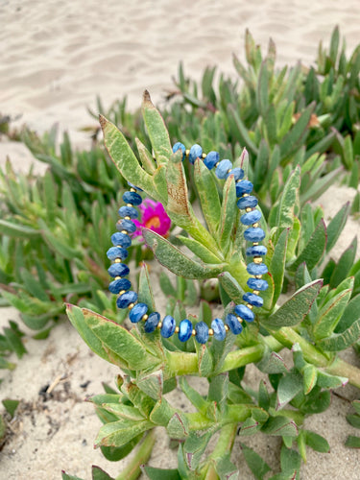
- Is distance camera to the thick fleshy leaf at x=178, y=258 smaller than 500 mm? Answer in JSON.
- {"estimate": true}
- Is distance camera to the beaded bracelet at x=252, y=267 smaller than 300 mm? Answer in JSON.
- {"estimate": true}
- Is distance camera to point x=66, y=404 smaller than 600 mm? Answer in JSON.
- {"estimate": true}
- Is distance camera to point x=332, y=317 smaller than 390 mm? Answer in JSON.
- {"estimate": true}
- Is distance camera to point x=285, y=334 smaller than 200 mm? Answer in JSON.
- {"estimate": false}
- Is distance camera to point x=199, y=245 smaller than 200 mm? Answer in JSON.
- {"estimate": false}
